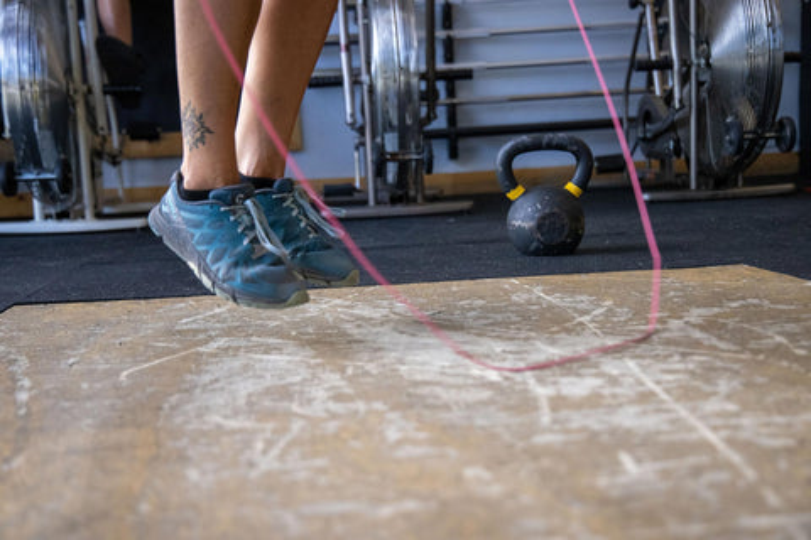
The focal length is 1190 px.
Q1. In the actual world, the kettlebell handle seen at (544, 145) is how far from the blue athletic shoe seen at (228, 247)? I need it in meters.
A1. 0.90 m

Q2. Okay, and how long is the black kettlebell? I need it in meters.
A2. 0.23 m

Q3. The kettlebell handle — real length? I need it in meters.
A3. 0.19 m

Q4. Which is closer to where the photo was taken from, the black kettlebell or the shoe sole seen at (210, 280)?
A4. The shoe sole

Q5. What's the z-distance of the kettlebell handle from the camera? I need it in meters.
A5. 2.29 m

